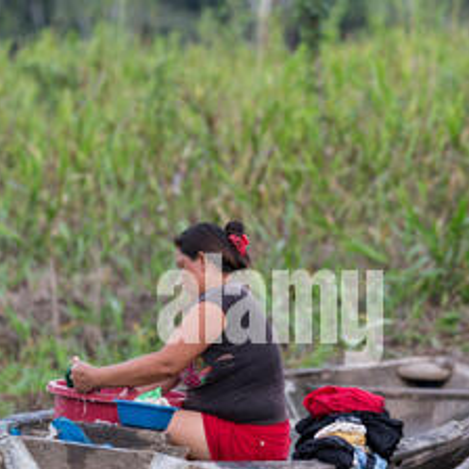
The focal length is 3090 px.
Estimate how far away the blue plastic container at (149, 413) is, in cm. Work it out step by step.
Edges: (116, 410), (171, 418)
Real size: about 23.0 cm
Size in the image = sqrt((171 - 116)^2 + (418 - 410)^2) = 56 px
Depth = focal length * real size / size in the image = 3090 * 23.0 / 56 = 1269.1 cm
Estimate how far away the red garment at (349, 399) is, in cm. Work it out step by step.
Edges: (302, 402), (384, 398)
Real size: about 36.3 cm
Size in the image = sqrt((384 - 302)^2 + (402 - 398)^2) = 82 px
Depth = focal length * real size / size in the image = 3090 * 36.3 / 82 = 1367.9 cm
